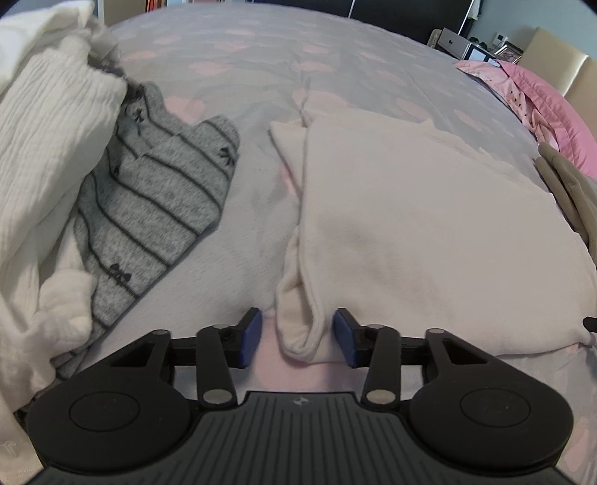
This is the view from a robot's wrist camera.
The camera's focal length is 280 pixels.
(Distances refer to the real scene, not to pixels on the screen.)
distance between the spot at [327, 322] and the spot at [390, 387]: 94 mm
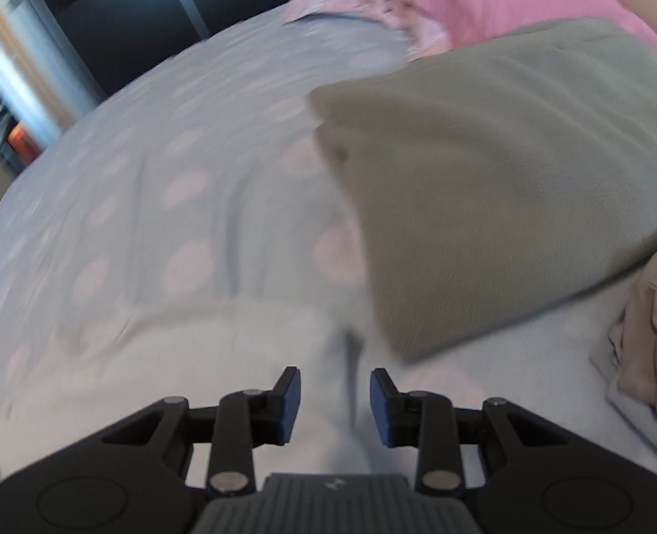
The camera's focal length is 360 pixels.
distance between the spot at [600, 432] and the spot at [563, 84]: 301 mm
